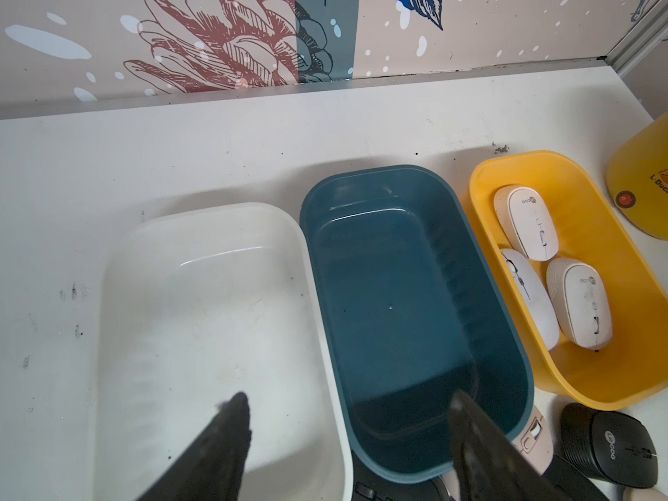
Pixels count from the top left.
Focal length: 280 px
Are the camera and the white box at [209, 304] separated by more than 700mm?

No

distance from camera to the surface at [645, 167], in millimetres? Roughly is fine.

343mm

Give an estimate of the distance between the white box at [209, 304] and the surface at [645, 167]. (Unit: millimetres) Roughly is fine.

552mm

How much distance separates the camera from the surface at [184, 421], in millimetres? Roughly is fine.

251mm

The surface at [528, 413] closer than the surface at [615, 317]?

Yes

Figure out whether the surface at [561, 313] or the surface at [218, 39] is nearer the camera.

The surface at [561, 313]

